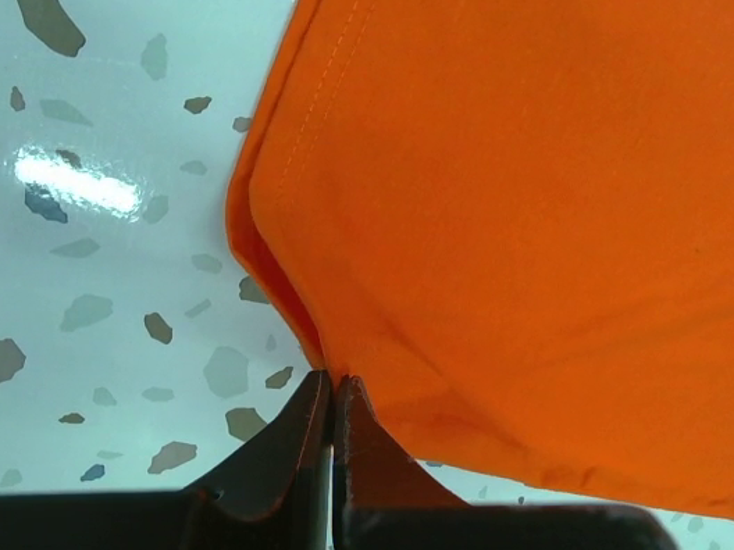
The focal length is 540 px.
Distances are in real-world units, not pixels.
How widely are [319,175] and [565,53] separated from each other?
0.10 m

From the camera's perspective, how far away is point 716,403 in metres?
0.30

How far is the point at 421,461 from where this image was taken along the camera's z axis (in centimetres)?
26.0

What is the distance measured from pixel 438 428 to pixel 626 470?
127mm

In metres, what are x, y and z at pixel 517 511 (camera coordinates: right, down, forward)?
(0.009, 0.014, 0.032)

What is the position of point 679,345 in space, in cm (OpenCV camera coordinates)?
(15.9, 3.6, 27.3)

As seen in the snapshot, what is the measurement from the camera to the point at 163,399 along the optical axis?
0.21 metres

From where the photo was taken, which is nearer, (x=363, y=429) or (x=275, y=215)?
(x=363, y=429)

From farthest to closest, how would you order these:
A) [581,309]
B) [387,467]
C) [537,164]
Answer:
[581,309] → [537,164] → [387,467]

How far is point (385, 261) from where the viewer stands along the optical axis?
0.22 m

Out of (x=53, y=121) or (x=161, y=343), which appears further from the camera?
(x=161, y=343)

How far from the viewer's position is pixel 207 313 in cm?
20.7

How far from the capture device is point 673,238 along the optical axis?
0.25 meters

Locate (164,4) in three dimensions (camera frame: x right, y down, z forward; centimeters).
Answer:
(-6.2, -8.3, 16.8)

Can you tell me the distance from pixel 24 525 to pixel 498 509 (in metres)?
0.03

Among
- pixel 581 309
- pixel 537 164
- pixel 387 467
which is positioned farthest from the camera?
pixel 581 309

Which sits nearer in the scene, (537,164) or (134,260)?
(134,260)

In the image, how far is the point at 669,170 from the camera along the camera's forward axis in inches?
9.16

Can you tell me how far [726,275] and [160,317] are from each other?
260 millimetres

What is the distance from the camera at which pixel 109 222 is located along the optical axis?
187mm

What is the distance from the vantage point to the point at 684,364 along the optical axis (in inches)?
10.98

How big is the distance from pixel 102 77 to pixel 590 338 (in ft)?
0.74

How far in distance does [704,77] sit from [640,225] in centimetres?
6.3
